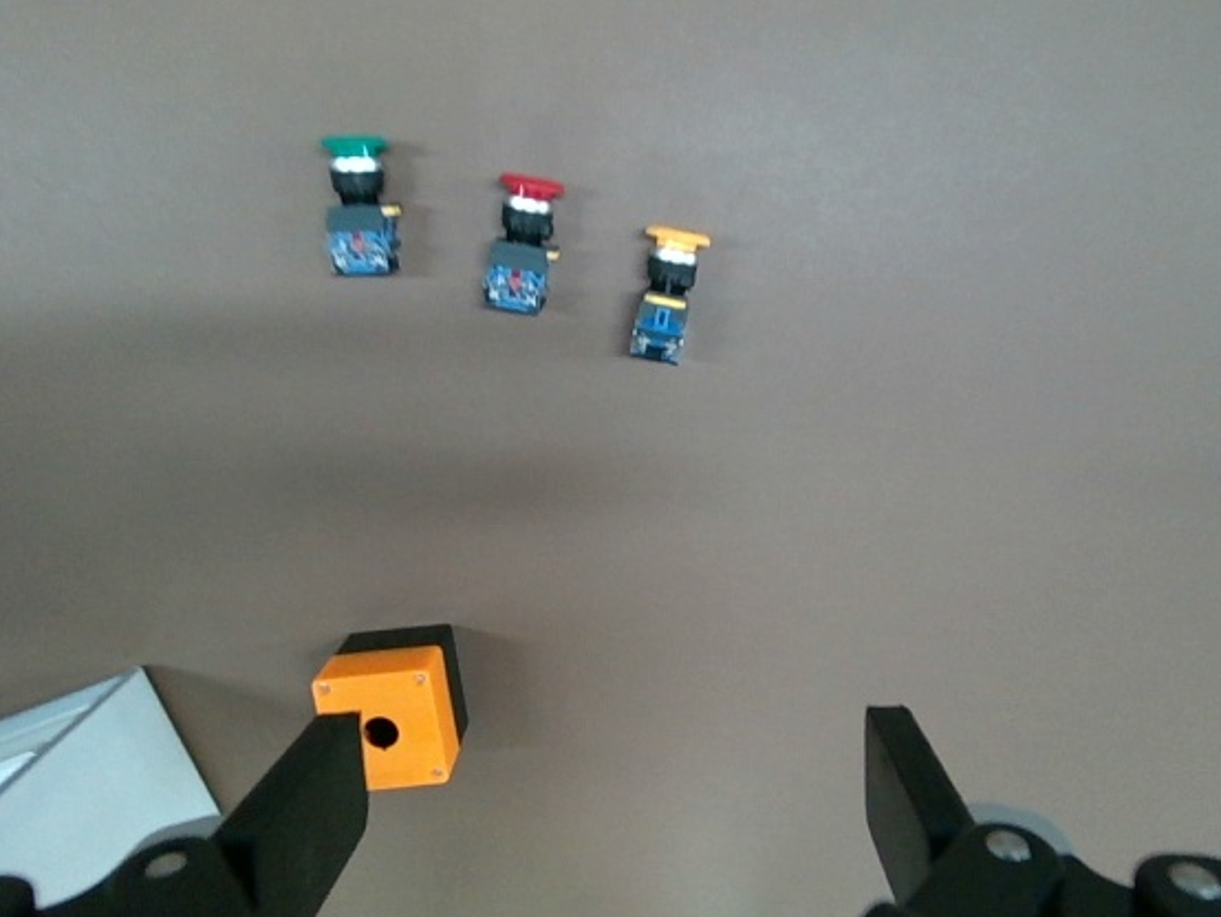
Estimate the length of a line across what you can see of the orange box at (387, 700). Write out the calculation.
True size ~ 9.8 cm
Edge pixels: (379, 631), (399, 786)
Apparent size = sqrt((399 - 379)**2 + (786 - 631)**2) = 156 px
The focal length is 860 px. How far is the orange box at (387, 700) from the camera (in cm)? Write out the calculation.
Depth = focal length * true size / apparent size = 860 * 9.8 / 156 = 54.0 cm
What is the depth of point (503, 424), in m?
0.547
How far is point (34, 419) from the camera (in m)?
0.540
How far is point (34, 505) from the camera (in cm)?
55.2
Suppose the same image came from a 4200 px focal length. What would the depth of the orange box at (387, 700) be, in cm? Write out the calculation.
Depth = focal length * true size / apparent size = 4200 * 9.8 / 156 = 263.8 cm
